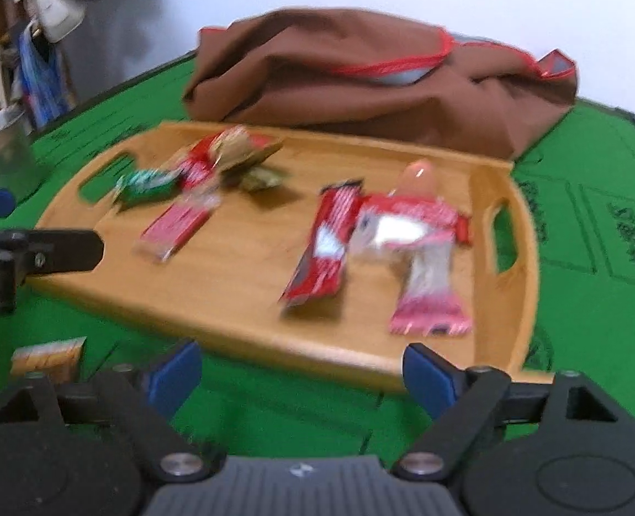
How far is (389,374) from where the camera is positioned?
0.190m

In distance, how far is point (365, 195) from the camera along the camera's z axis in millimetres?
312

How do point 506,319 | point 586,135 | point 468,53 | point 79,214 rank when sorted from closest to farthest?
1. point 506,319
2. point 79,214
3. point 468,53
4. point 586,135

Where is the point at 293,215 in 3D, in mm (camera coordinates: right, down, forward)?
(-18, -33, 314)

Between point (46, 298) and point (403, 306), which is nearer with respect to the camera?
point (403, 306)

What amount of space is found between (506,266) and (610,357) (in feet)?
0.347

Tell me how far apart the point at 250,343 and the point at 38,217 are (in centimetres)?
28.6

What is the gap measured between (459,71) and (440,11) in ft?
1.341

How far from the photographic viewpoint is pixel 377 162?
15.04 inches

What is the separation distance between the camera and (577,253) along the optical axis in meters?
0.297

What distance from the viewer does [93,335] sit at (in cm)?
23.2

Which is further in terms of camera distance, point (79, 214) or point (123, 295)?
point (79, 214)

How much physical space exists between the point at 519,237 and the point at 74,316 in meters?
0.301

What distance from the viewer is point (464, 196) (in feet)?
1.111

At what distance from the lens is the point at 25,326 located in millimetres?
233

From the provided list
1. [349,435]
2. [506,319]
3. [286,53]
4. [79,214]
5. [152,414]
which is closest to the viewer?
[152,414]

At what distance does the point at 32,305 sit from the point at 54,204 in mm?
87

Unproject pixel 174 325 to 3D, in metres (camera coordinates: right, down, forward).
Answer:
(-0.079, 0.038, 0.218)

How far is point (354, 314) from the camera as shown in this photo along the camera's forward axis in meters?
0.238

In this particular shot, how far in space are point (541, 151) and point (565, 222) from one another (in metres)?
0.160

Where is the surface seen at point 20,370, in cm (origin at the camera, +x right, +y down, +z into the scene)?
(-18.0, 7.1, 19.6)

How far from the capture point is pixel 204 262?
27.3 centimetres

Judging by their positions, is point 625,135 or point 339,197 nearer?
point 339,197
